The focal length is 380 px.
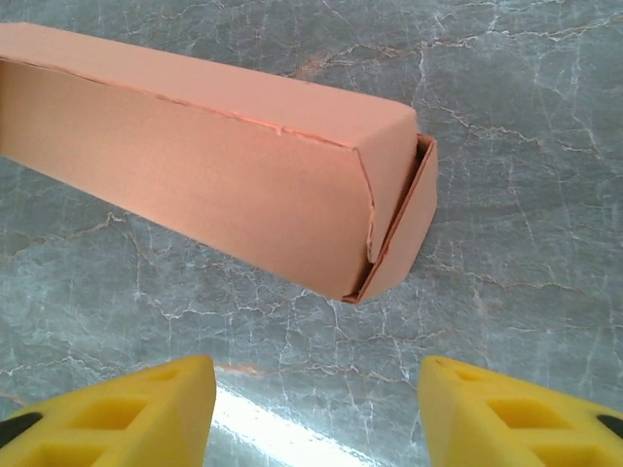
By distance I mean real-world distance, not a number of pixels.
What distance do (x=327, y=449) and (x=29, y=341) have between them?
0.666ft

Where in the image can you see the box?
(214, 165)

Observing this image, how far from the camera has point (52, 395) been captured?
234 millimetres

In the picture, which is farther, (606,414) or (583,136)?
(583,136)

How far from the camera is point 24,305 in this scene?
24.9 cm

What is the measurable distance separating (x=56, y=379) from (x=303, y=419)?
0.161 m

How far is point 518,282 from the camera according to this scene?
172 mm

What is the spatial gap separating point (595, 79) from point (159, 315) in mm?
254

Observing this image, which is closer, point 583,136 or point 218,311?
point 583,136

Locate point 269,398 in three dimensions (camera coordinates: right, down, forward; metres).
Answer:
(-0.024, 0.087, 0.197)

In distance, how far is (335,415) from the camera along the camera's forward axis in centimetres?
18.6

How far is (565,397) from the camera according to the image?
7.0 cm

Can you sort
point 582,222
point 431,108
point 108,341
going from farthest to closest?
point 108,341 > point 431,108 > point 582,222

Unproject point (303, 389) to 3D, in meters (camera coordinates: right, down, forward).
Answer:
(-0.006, 0.081, 0.192)

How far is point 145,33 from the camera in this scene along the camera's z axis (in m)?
0.249

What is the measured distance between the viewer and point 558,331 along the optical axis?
0.542 feet

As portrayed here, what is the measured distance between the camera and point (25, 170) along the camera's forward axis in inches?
10.39

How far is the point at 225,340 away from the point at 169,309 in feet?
0.129
